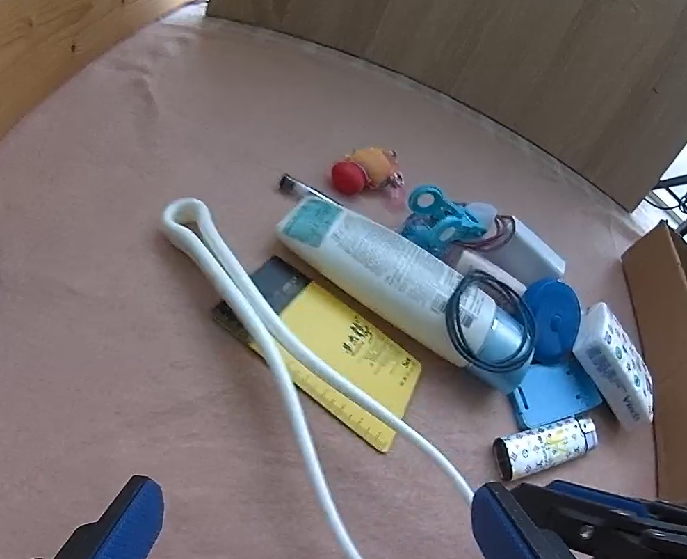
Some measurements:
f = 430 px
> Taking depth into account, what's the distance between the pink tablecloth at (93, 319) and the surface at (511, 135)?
~42.3 centimetres
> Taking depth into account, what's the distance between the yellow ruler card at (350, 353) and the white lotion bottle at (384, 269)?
~4.1 centimetres
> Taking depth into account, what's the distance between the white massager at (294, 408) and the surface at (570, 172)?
~43.2 centimetres
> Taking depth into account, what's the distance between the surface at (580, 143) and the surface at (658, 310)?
~22.3 centimetres
